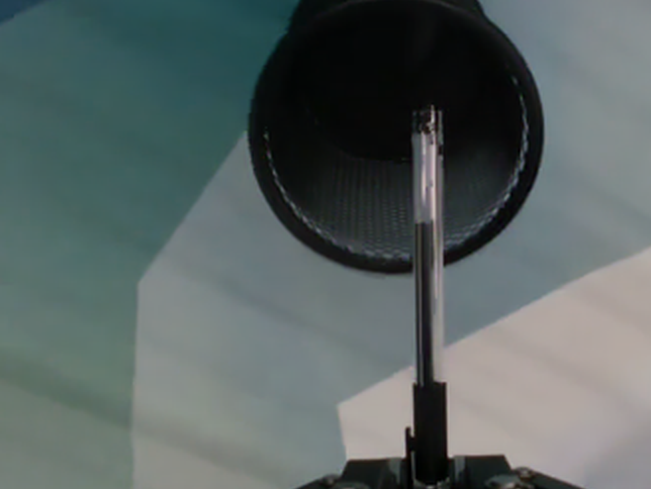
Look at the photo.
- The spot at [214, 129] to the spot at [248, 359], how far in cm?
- Approx. 11.2 centimetres
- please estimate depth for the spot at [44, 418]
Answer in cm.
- Approx. 43.9 centimetres
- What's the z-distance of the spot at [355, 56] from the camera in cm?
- Approx. 35.6 centimetres
